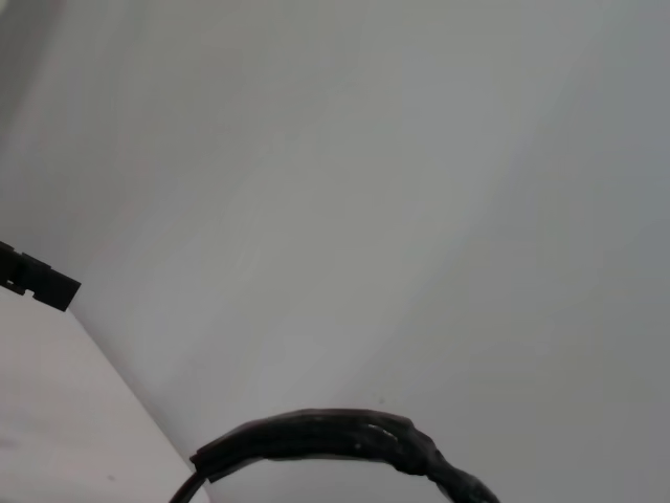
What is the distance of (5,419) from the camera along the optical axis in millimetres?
490

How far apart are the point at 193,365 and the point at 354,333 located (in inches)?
7.34

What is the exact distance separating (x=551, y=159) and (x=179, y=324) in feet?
1.275

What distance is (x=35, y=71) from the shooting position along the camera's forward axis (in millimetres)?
1026

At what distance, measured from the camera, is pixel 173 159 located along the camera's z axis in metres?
0.729

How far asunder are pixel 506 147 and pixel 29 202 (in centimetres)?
72.1

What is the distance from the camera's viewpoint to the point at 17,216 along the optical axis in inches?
36.63

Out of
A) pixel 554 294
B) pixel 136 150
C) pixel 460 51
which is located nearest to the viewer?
pixel 554 294

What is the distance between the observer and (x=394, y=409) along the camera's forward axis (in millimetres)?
469

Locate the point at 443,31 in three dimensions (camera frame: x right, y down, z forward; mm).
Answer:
(86, -188, 542)

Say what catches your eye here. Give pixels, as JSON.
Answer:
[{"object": "handle", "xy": [335, 441]}]

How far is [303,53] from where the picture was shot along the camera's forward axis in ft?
2.106

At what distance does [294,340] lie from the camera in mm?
544

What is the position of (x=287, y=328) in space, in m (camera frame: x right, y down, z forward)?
(-0.048, 0.066, 0.553)

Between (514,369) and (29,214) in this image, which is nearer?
(514,369)

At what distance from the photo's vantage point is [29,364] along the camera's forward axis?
1.935ft

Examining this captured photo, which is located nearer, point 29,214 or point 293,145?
point 293,145

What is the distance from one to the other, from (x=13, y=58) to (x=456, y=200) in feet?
2.908
